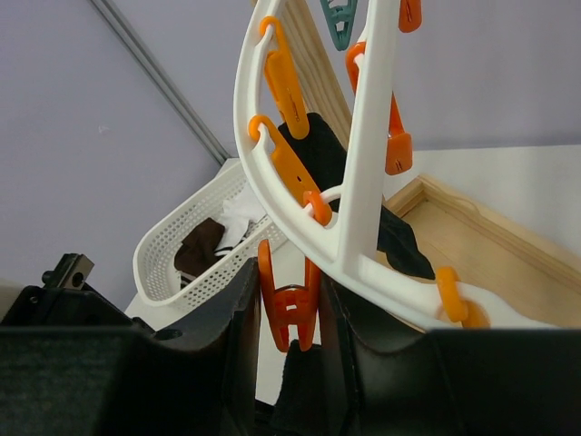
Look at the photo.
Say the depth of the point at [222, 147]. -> The distance from the camera to the point at [222, 147] is 99.6 centimeters.
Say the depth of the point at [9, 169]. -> The distance from the camera to the point at [9, 169] is 62.9 centimeters.
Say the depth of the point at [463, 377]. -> The distance from the camera to the point at [463, 377] is 3.1 centimeters.
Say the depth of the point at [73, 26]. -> The distance from the camera to the point at [73, 26] is 69.1 centimeters.
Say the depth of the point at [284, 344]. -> The distance from the camera to the point at [284, 344] is 14.4 centimeters.
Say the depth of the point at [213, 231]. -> The distance from the camera to the point at [213, 231] is 76.6 centimeters.
